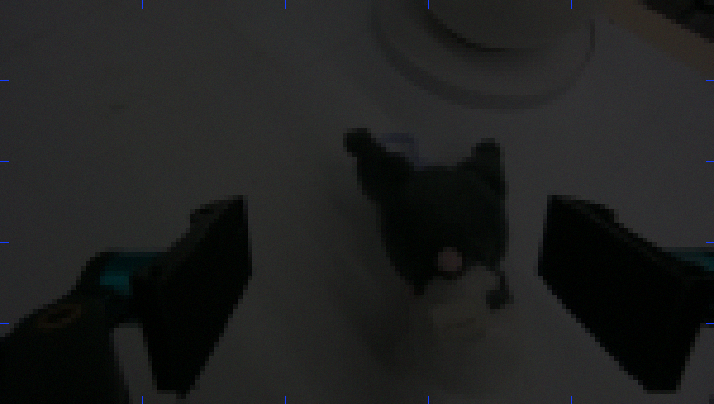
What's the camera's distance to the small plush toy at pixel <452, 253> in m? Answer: 0.152 metres
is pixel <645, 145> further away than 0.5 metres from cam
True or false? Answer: false
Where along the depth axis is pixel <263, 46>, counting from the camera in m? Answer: 0.268 metres
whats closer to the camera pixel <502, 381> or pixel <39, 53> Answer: pixel <502, 381>
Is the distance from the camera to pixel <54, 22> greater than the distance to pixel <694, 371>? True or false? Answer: true
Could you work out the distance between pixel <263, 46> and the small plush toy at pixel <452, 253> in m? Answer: 0.208 metres
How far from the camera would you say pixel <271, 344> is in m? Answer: 0.183 metres
